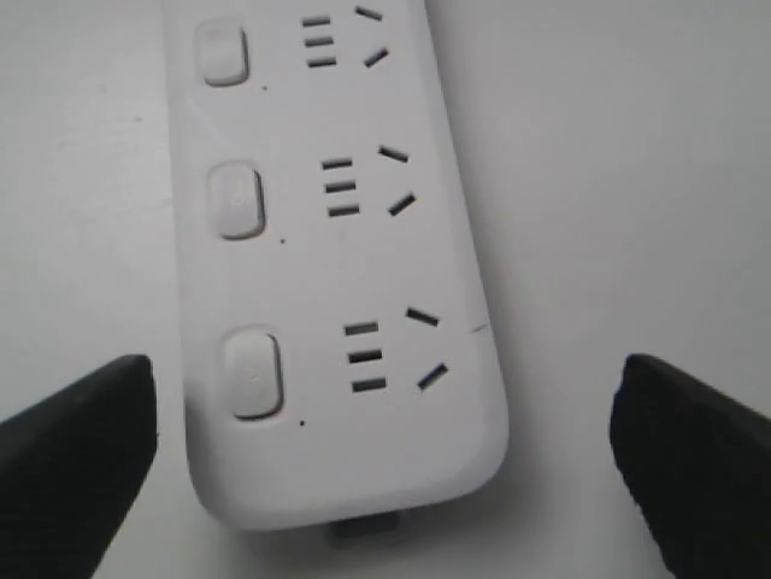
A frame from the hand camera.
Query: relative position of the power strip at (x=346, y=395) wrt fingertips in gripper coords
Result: Left 0.4 inches, then up 0.2 inches, then forward 0.1 inches.
